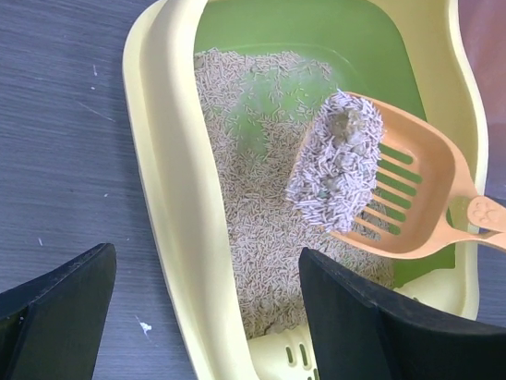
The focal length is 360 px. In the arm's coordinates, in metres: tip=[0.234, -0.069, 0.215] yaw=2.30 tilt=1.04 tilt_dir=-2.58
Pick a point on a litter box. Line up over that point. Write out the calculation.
Litter box: pixel (391, 42)
Where the gripper would land: (163, 254)
Gap right in the image ≈ 0.204 m
Gap up in the image ≈ 0.198 m
Image right, in the arm's axes = (cos(yaw), sin(yaw)) = (cos(2.30), sin(2.30)) = (-0.666, 0.746)
Image up, in the arm's axes = (-sin(yaw), cos(yaw)) = (-0.746, -0.666)
Move = gap right · image right + gap up · image up = 0.204 · (-0.666, 0.746) + 0.198 · (-0.746, -0.666) = (-0.284, 0.020) m
Target = tip + move = (0.234, -0.069) + (-0.284, 0.020) = (-0.050, -0.049) m
Distance to move = √((-0.284)² + 0.020²) = 0.285 m
Already lined up (within 0.02 m)? 0.285 ≥ 0.02, so no
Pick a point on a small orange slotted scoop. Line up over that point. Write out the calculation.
Small orange slotted scoop: pixel (424, 173)
Where the gripper would land: (163, 254)
Gap right in the image ≈ 0.177 m
Gap up in the image ≈ 0.060 m
Image right, in the arm's axes = (cos(yaw), sin(yaw)) = (cos(2.30), sin(2.30)) = (-0.666, 0.746)
Image up, in the arm's axes = (-sin(yaw), cos(yaw)) = (-0.746, -0.666)
Move = gap right · image right + gap up · image up = 0.177 · (-0.666, 0.746) + 0.060 · (-0.746, -0.666) = (-0.163, 0.092) m
Target = tip + move = (0.234, -0.069) + (-0.163, 0.092) = (0.071, 0.023) m
Distance to move = √((-0.163)² + 0.092²) = 0.187 m
Already lined up (within 0.02 m)? 0.187 ≥ 0.02, so no
